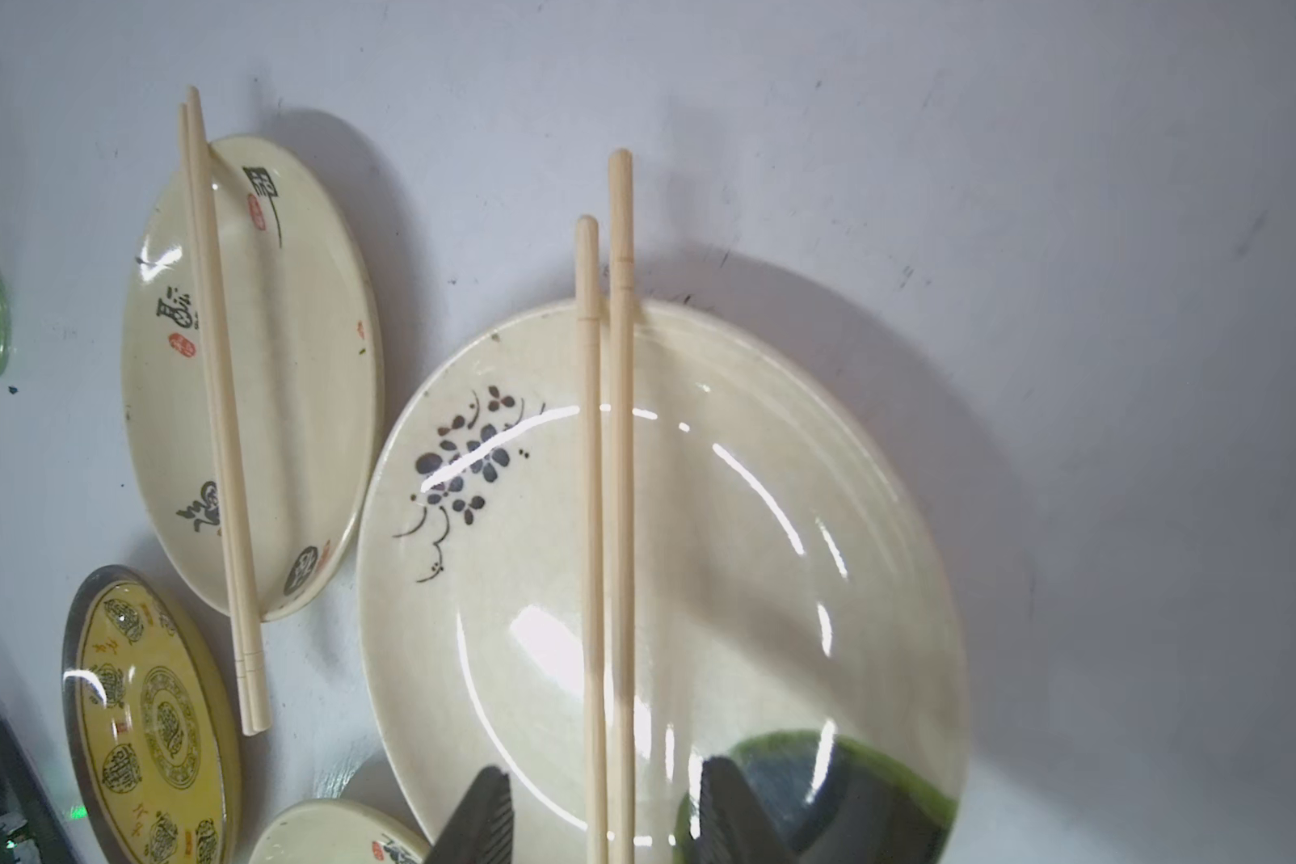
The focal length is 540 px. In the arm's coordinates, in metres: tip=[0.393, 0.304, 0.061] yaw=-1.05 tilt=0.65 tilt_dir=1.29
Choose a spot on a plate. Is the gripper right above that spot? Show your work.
Plate: pixel (805, 565)
Where the gripper would land: (657, 707)
Offset right in the image ≈ 0.033 m
Offset up in the image ≈ 0.035 m
Image right, in the arm's axes = (cos(yaw), sin(yaw)) = (cos(-1.05), sin(-1.05)) = (0.498, -0.867)
Image up, in the arm's axes = (-sin(yaw), cos(yaw)) = (0.867, 0.498)
Move = offset right · image right + offset up · image up = 0.033 · (0.498, -0.867) + 0.035 · (0.867, 0.498) = (0.047, -0.011) m
New position = tip + move = (0.393, 0.304) + (0.047, -0.011) = (0.440, 0.293) m
Length of the move = √(0.047² + (-0.011)²) = 0.048 m
Lined up (within 0.02 m)? 0.048 ≥ 0.02, so no
